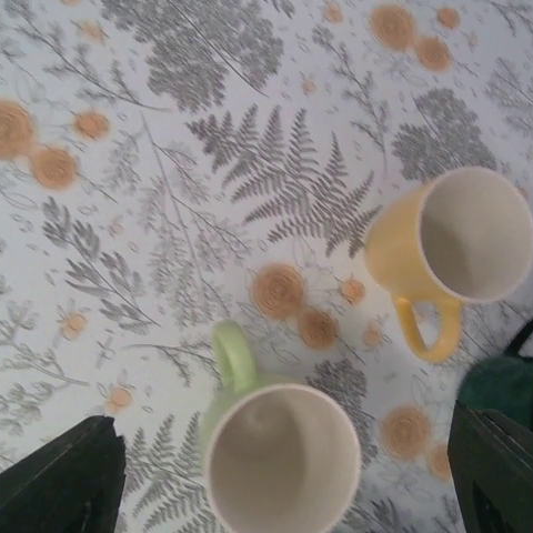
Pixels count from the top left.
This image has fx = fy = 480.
If the yellow cup at 453,238 stays put and the pale green cup at 275,450 is nudged sideways toward it, is the pale green cup at 275,450 nudged right or left?
A. right B. left
A.
If a tape measure were stretched from the yellow cup at 453,238 to the pale green cup at 275,450, which way would it unroll in the image, right or left?
A. left B. right
A.
